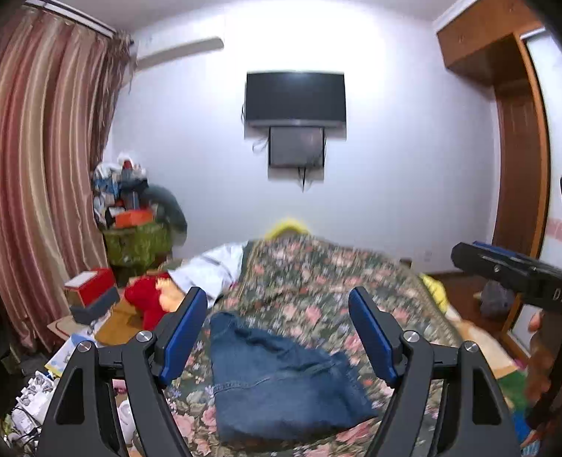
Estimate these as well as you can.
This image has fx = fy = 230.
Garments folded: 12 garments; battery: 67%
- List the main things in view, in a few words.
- Bed, dark blue garment, curtains, wall screens, boxes, gripper
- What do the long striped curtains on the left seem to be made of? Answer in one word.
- Fabric
- between the spot at (277,374) and the surface at (352,361) which is further from camera
- the surface at (352,361)
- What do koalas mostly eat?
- Eucalyptus leaves
- I'd like the distance from the camera to the white garment at (210,270). [m]
- 0.848 m
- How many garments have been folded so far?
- 12 garments have been folded so far.
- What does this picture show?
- A bedroom with a dark blue garment lying on a floral bed, curtains and piled belongings on the left, and dark screens on the far wall.
